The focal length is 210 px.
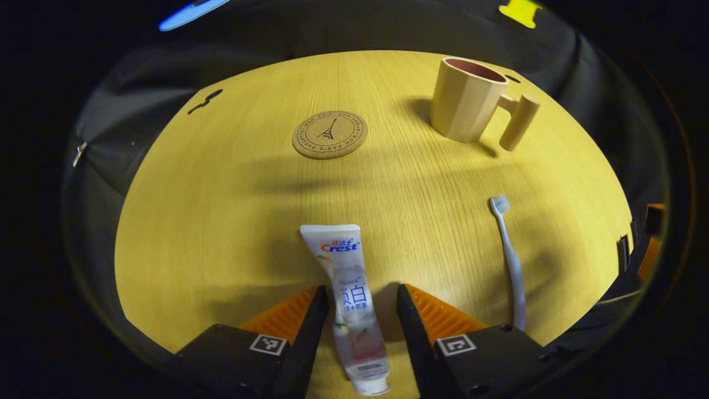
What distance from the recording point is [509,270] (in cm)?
13.3

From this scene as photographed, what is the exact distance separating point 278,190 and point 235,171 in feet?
0.241

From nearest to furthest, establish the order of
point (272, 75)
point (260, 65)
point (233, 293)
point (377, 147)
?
point (233, 293)
point (377, 147)
point (272, 75)
point (260, 65)

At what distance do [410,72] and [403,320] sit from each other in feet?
1.462

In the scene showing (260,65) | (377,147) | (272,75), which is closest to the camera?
(377,147)

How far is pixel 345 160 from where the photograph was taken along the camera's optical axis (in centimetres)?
20.5

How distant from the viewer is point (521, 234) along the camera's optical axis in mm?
147

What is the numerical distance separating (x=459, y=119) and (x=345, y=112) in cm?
14.4

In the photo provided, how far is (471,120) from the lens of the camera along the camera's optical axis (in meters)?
0.176

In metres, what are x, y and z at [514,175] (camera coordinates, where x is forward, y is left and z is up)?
(0.182, -0.186, 0.034)

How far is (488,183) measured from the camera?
17.9 cm

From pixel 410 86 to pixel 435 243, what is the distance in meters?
0.291

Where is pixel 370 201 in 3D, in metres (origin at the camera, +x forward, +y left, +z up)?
(0.178, -0.014, -0.002)

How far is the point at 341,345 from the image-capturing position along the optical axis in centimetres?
10.2

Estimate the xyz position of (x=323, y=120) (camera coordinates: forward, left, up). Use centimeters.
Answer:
(23.8, 4.0, 11.4)

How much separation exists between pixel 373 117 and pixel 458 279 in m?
0.226

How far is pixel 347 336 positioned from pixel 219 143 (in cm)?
31.1

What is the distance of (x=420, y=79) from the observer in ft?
0.991

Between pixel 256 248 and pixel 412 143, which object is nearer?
pixel 256 248

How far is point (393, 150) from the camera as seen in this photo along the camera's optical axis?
0.682 ft

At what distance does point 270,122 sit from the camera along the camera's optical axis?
0.828 ft

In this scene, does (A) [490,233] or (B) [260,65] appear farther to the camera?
(B) [260,65]
